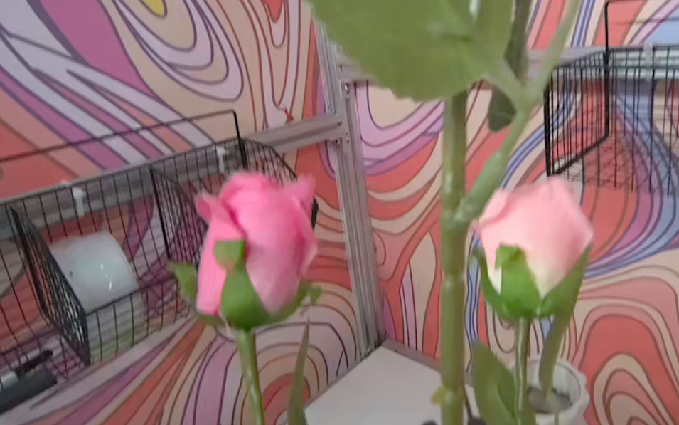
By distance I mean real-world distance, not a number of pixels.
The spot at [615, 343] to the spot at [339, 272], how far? about 45.8cm
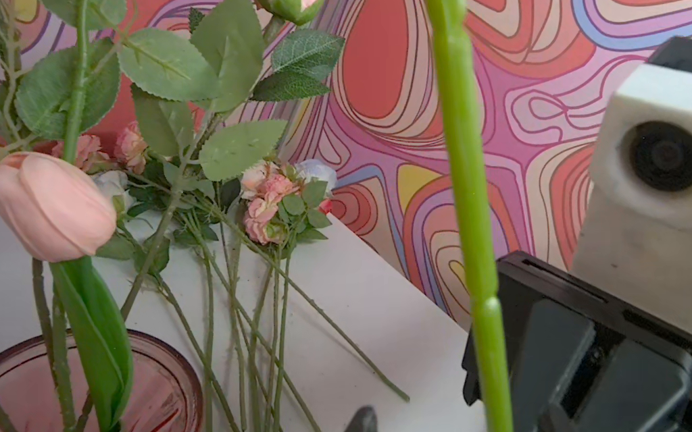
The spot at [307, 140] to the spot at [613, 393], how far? about 95.1cm
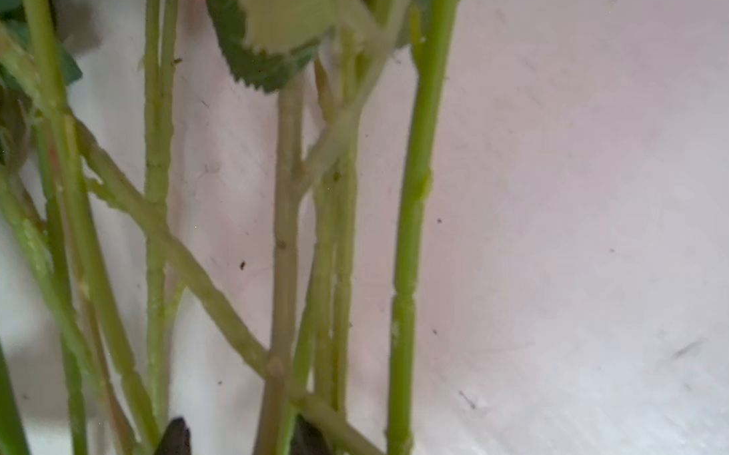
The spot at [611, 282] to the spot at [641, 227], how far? about 1.3cm
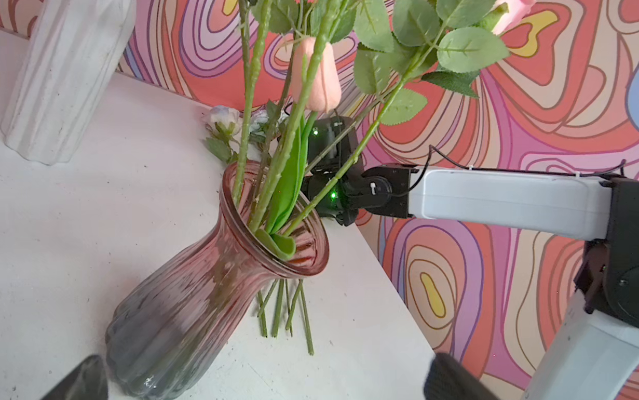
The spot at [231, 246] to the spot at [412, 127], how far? about 76.9cm
